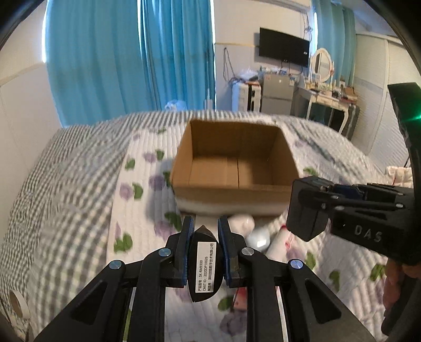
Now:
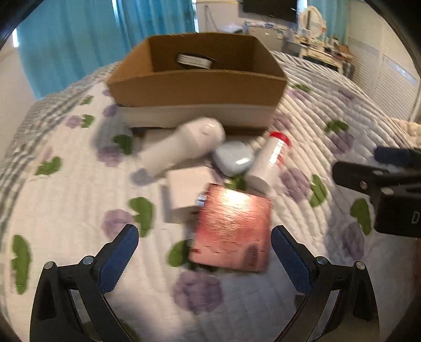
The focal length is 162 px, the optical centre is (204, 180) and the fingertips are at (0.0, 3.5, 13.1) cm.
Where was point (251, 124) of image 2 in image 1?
[270, 213]
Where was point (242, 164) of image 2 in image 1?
[262, 246]
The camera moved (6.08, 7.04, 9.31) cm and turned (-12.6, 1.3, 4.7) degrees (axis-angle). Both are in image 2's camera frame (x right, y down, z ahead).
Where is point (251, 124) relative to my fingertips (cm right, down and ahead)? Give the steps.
In image 1: (270, 213)
Lens distortion: too large to triangulate
Depth ≈ 20.8 cm
Right of the camera ≈ 6.6 cm
Down from the camera ≈ -7.7 cm
From the fingertips = (right, down, depth) − fingertips = (6.6, -7.7, 20.8) − (0.0, 3.5, 13.1) = (6.6, -11.2, 7.7) cm
Between the fingers? no
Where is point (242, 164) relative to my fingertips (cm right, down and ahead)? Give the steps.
In image 1: (262, 246)
Lens distortion: too large to triangulate
Depth ≈ 19.1 cm
Right of the camera ≈ 4.7 cm
Down from the camera ≈ -1.8 cm
From the fingertips = (right, down, depth) − fingertips = (4.7, -1.8, 19.1) − (0.0, 3.5, 13.1) = (4.7, -5.3, 6.0) cm
Between the fingers? no
